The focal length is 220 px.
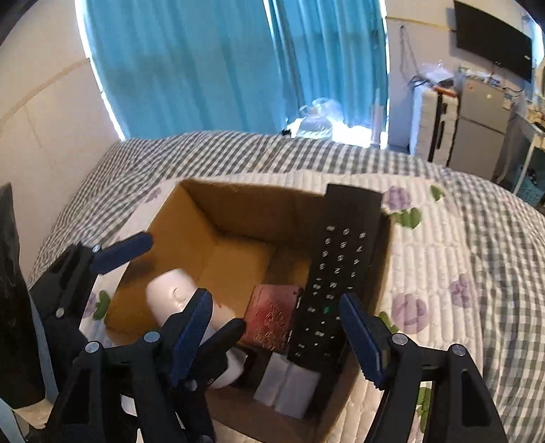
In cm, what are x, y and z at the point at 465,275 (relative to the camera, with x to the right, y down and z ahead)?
(22.4, 5.8, 18.0)

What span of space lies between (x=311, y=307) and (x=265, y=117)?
182.5 centimetres

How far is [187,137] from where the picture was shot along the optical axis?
552 mm

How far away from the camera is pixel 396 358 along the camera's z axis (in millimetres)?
60

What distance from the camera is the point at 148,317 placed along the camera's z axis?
20.9 cm

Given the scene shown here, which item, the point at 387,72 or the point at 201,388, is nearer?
the point at 201,388

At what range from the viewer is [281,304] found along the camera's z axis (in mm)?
210

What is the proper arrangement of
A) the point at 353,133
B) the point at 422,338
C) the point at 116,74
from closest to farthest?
the point at 422,338, the point at 116,74, the point at 353,133

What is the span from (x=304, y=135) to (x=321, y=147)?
3.412 feet

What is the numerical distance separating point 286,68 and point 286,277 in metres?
2.056

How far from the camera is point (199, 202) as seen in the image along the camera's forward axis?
258mm

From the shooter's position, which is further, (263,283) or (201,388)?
(263,283)

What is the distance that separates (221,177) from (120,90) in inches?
34.22

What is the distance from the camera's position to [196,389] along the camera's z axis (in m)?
0.074

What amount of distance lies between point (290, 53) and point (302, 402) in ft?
7.284

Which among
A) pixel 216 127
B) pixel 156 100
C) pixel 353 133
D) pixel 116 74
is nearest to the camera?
pixel 116 74

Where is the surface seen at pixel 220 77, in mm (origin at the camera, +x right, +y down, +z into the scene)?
(-331, -923, 1187)

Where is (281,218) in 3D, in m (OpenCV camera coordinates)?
(0.009, -0.003, 0.225)

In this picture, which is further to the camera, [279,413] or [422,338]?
[422,338]

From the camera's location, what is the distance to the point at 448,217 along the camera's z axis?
235 mm

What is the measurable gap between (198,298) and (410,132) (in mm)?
2049

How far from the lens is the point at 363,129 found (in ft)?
6.105

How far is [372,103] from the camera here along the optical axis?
5.366 ft
